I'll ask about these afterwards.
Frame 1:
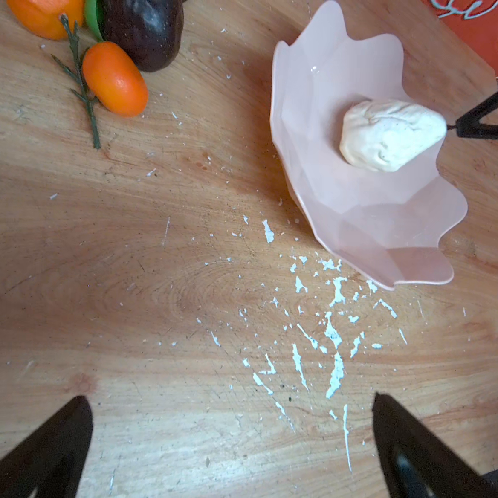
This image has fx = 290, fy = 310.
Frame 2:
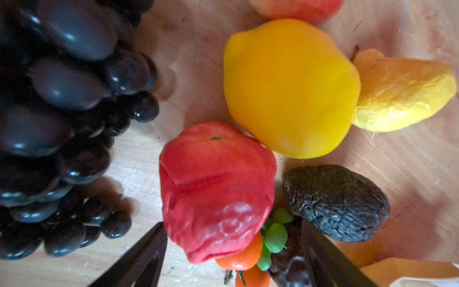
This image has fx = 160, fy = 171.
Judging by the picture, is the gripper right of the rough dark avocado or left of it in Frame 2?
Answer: left
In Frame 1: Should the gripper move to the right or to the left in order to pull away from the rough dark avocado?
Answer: right
